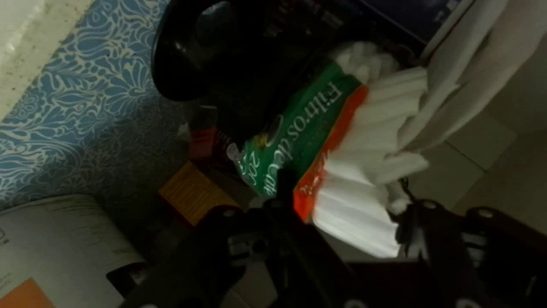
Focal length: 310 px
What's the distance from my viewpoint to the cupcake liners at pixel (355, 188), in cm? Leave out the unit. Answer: 14.5
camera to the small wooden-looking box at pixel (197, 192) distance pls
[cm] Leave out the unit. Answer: 34.4
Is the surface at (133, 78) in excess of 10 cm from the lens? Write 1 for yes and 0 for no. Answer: 1
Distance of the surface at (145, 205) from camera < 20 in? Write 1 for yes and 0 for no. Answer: 1
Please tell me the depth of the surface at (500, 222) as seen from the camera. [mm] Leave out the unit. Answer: 111
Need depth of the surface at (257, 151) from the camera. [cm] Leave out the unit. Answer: 17.3
